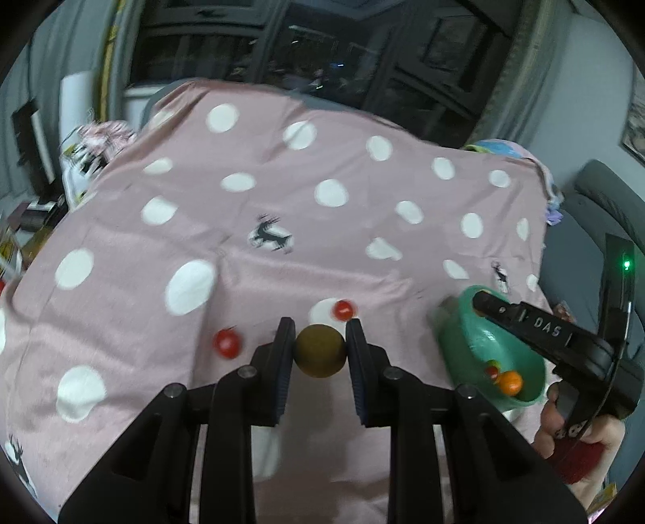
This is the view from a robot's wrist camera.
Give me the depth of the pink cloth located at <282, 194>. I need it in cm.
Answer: Around 47.2 cm.
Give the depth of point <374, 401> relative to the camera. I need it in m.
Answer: Around 0.070 m.
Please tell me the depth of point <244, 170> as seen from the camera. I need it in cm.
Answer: Around 49.4 cm.
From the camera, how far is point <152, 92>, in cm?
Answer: Around 67.6 cm.
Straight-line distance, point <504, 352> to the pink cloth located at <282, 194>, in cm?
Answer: Around 51.0 cm.
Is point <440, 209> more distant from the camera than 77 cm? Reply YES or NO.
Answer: NO.
